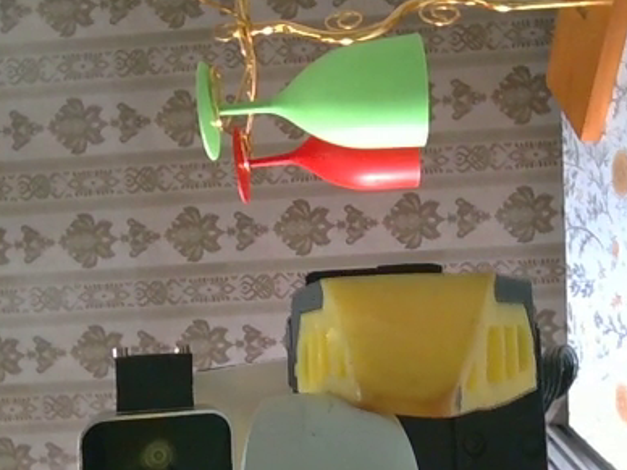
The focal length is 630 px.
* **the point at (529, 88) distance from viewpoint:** 761 mm
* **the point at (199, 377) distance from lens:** 191 mm
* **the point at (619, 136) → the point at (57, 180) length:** 632 mm
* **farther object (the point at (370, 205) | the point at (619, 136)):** the point at (370, 205)
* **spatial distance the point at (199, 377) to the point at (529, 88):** 677 mm
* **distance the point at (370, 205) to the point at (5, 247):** 462 mm
